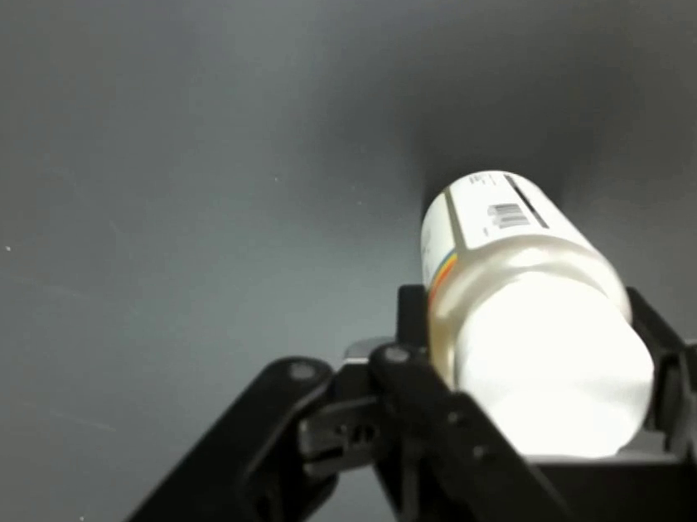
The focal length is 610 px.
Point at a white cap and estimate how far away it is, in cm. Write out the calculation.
Location: (553, 357)
Edge pixels: (490, 295), (626, 443)
Apparent span = √((626 − 490)² + (443 − 295)²) = 201 px
Actual span ≈ 4.4 cm
Depth = focal length × actual span ÷ apparent span = 610 × 4.4 ÷ 201 = 13.4 cm
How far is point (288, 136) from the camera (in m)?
0.215
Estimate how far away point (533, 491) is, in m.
0.078
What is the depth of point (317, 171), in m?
0.220
